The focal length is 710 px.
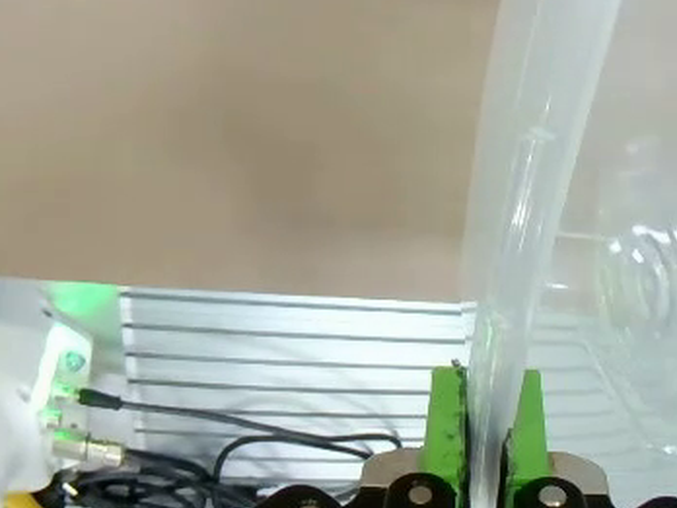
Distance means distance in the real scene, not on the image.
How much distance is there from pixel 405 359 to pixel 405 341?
1.9 centimetres

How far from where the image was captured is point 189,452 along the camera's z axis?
0.62 m

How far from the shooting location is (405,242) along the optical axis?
0.35 metres

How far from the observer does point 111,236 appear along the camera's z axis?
1.122ft

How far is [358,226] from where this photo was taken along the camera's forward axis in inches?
13.69

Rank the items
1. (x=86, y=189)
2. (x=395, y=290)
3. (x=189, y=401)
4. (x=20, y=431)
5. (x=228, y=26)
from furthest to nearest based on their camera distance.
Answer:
(x=189, y=401) > (x=20, y=431) > (x=395, y=290) > (x=86, y=189) > (x=228, y=26)

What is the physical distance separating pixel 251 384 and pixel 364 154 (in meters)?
0.32

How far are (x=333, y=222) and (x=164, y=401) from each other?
1.049 feet

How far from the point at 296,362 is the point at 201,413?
9.7 cm

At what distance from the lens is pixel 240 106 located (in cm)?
31.0

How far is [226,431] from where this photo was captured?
61.1cm

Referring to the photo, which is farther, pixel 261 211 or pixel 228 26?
pixel 261 211

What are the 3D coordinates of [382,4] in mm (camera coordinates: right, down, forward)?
(17, -106, 288)

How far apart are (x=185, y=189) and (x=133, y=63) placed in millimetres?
66

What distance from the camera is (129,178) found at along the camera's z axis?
12.82 inches

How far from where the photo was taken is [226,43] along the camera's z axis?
29.4 centimetres

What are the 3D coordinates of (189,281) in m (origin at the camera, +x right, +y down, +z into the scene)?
(-0.077, 0.014, 0.359)

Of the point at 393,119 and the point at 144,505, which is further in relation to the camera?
the point at 144,505

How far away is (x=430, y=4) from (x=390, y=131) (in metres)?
0.06

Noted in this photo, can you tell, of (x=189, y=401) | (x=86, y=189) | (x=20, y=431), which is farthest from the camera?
(x=189, y=401)

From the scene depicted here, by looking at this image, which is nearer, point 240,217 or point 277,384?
point 240,217

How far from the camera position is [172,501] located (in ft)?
2.08

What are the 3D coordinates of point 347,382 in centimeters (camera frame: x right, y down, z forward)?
(0.6, 11.0, 60.2)
